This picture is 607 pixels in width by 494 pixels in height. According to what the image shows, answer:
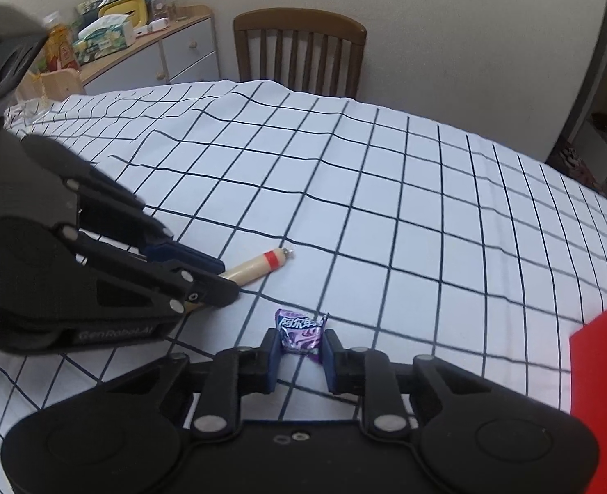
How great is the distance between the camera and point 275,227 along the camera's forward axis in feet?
0.750

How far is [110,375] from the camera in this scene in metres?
0.155

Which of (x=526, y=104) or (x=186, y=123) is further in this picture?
(x=526, y=104)

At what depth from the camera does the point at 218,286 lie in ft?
0.556

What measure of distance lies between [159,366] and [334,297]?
0.132 metres

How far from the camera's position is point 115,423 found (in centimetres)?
4.8

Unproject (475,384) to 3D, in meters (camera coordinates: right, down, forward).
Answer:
(0.048, 0.037, 0.069)

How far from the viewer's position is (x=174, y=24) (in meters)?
0.711

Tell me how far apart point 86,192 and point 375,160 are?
0.245 metres

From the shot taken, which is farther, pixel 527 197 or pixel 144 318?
pixel 527 197

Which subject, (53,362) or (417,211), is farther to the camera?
(417,211)

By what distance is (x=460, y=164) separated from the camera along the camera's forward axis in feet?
0.949

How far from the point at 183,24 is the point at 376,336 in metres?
0.994

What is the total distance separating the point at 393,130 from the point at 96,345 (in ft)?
1.103

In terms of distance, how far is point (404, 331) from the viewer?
18.0 centimetres

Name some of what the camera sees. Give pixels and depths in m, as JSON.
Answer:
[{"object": "wooden chair", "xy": [300, 21], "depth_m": 0.761}, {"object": "sausage stick", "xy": [259, 267], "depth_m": 0.197}, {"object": "purple candy wrapper", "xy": [301, 332], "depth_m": 0.164}, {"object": "sideboard", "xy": [152, 55], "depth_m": 0.623}]

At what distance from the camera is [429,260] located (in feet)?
0.701

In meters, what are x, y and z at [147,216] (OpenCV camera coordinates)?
(-0.086, -0.018, 0.153)
